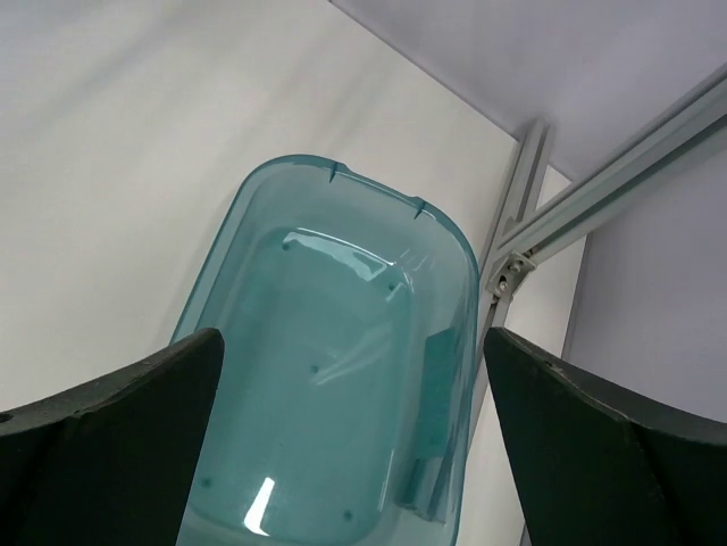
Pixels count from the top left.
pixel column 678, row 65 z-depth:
58 centimetres
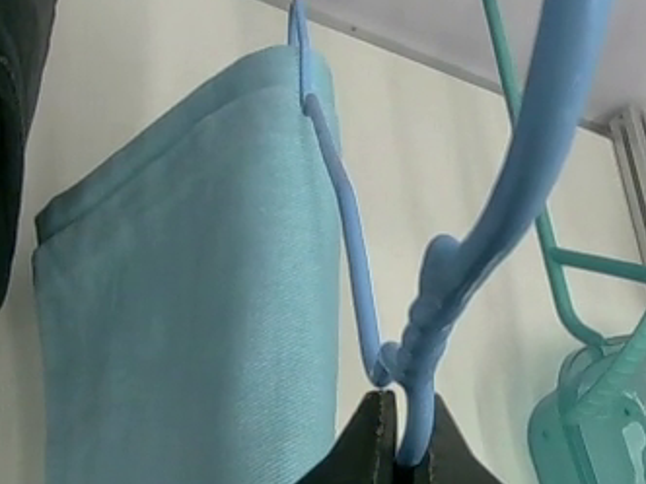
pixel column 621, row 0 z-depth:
81 centimetres
